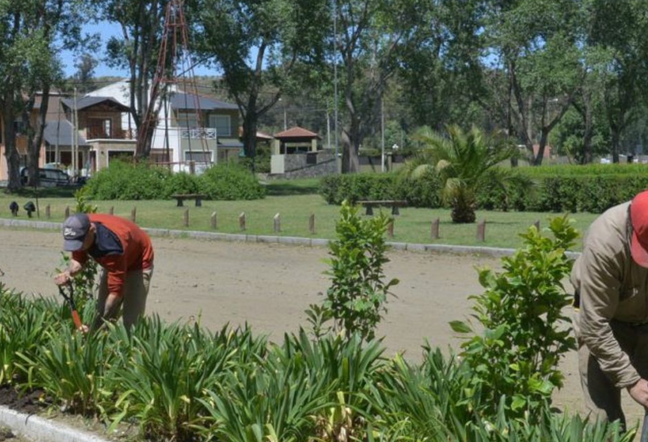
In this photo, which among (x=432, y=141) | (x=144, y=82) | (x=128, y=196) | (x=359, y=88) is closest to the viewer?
(x=432, y=141)

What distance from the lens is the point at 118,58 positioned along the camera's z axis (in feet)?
190

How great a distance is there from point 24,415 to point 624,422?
4.21m

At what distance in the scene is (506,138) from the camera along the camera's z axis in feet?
95.9

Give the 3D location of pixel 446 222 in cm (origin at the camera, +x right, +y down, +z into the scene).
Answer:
(318, 5, 2818)

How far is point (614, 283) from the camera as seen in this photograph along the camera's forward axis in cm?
490

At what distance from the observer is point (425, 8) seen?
197ft

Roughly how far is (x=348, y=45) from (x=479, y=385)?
5668 centimetres

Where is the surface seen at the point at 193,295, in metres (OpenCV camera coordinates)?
(-1.78, 1.01, 14.75)

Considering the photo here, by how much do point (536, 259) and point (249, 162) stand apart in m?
50.1

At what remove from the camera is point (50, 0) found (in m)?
50.2

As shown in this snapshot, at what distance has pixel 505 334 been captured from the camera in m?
5.50

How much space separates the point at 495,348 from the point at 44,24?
4737cm

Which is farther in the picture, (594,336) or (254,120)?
(254,120)

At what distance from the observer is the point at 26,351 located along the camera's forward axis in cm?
816

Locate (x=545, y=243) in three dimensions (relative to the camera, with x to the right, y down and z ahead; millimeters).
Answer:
(1109, 113, 5450)

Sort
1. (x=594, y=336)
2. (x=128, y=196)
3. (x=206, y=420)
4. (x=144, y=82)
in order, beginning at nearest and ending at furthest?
(x=594, y=336)
(x=206, y=420)
(x=128, y=196)
(x=144, y=82)

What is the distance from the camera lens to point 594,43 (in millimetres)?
65513

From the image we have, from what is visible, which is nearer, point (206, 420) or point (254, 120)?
point (206, 420)

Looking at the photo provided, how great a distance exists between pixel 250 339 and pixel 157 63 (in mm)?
51203

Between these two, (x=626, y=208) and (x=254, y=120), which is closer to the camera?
(x=626, y=208)

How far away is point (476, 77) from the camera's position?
65258mm

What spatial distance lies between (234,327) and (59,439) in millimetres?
4350
